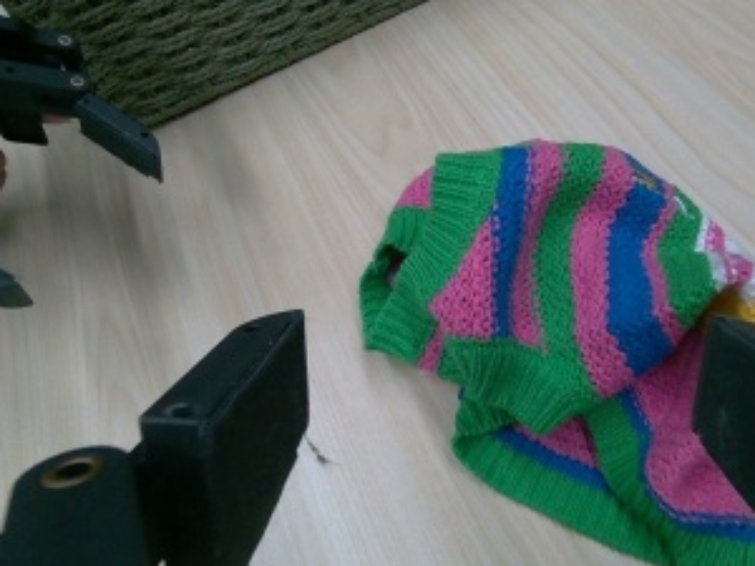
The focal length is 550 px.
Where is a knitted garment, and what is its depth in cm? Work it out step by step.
Location: (552, 267)
Opposite edges: (530, 503), (676, 191)
Span in pixels = sqrt((676 - 530)^2 + (503 - 191)^2) = 344 px
Actual span: about 12.8 cm
Depth = focal length * actual span / span in pixels = 550 * 12.8 / 344 = 20.5 cm
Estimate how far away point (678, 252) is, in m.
0.188
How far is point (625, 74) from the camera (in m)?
0.294
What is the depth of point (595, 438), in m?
0.203
